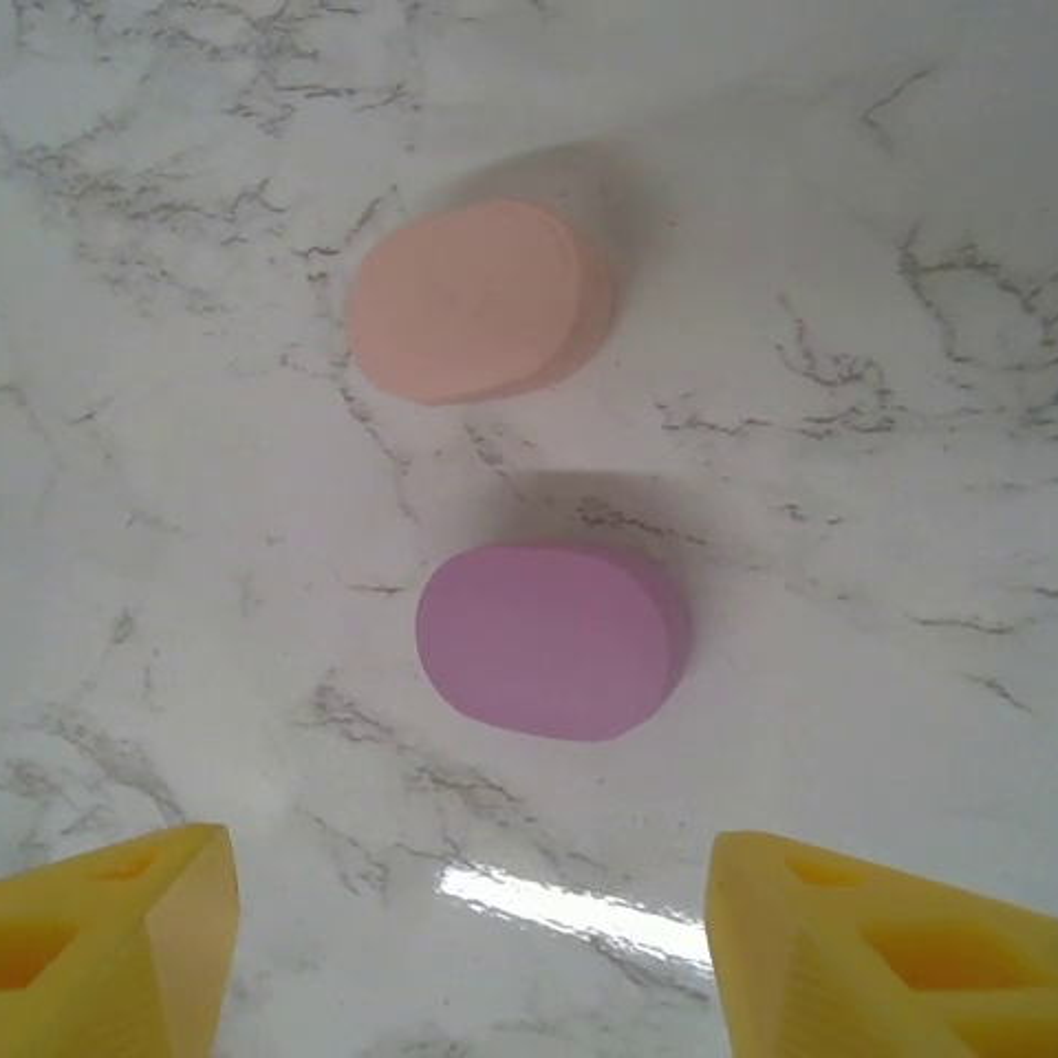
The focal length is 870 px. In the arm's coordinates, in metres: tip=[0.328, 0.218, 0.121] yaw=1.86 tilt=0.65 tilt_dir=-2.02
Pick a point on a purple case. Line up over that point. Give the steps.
Purple case: at (547, 640)
Going straight down, the gripper lands at: (724, 685)
Offset right in the image ≈ -0.030 m
Offset up in the image ≈ 0.011 m
Image right, in the arm's axes = (cos(yaw), sin(yaw)) = (cos(1.86), sin(1.86)) = (-0.285, 0.958)
Image up, in the arm's axes = (-sin(yaw), cos(yaw)) = (-0.958, -0.285)
Move = offset right × image right + offset up × image up = -0.030 × (-0.285, 0.958) + 0.011 × (-0.958, -0.285) = (-0.002, -0.032) m
Goal = tip + move = (0.328, 0.218) + (-0.002, -0.032) = (0.326, 0.186) m
Length of the move = √((-0.002)² + (-0.032)²) = 0.032 m
Lined up before the move (within 0.02 m)? 0.032 ≥ 0.02, so no
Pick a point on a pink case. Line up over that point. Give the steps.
Pink case: at (479, 300)
Going straight down, the gripper lands at: (724, 685)
Offset right in the image ≈ -0.044 m
Offset up in the image ≈ 0.082 m
Image right, in the arm's axes = (cos(yaw), sin(yaw)) = (cos(1.86), sin(1.86)) = (-0.285, 0.958)
Image up, in the arm's axes = (-sin(yaw), cos(yaw)) = (-0.958, -0.285)
Move = offset right × image right + offset up × image up = -0.044 × (-0.285, 0.958) + 0.082 × (-0.958, -0.285) = (-0.066, -0.066) m
Goal = tip + move = (0.328, 0.218) + (-0.066, -0.066) = (0.262, 0.152) m
Length of the move = √((-0.066)² + (-0.066)²) = 0.093 m
Lined up before the move (within 0.02 m)? 0.093 ≥ 0.02, so no
